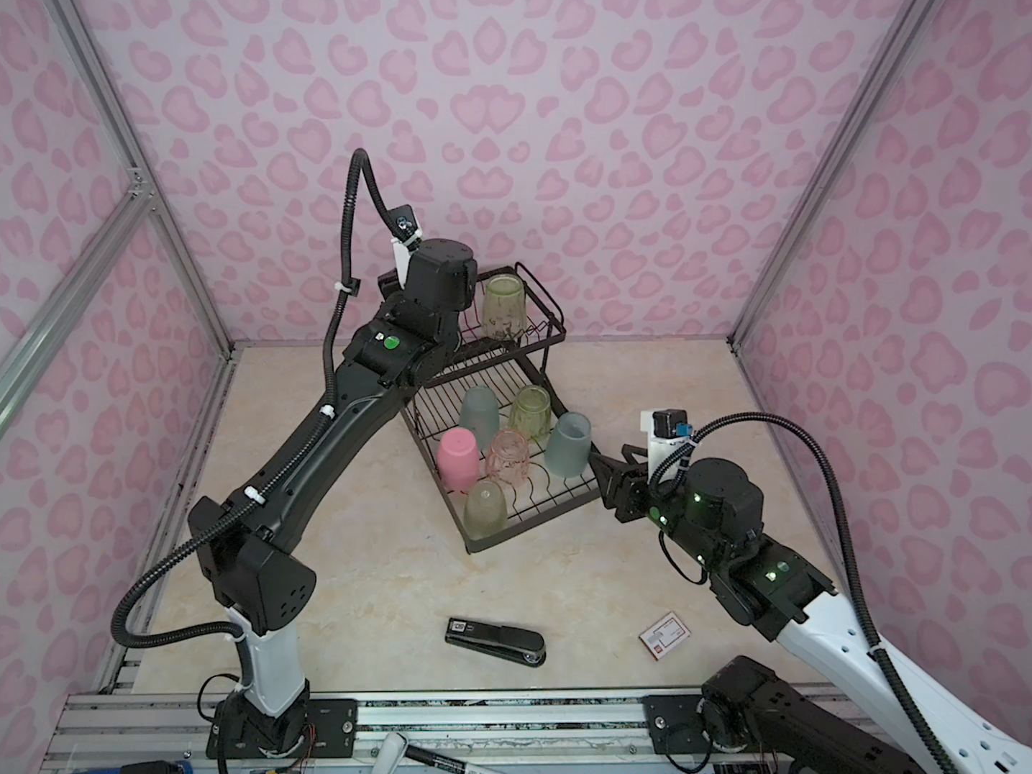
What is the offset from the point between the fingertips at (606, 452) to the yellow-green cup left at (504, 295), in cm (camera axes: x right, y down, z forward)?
-12.7, -24.6, 16.1
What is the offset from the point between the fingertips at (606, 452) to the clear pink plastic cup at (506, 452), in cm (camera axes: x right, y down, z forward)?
-11.8, 2.8, 21.9
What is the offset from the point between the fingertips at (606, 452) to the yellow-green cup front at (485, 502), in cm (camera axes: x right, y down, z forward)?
-16.3, 9.2, 10.2
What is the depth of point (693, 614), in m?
0.848
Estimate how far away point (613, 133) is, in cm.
91.8
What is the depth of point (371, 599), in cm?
86.7
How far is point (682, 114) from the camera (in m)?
0.893
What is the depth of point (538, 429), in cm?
100.1
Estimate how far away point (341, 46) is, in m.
0.819
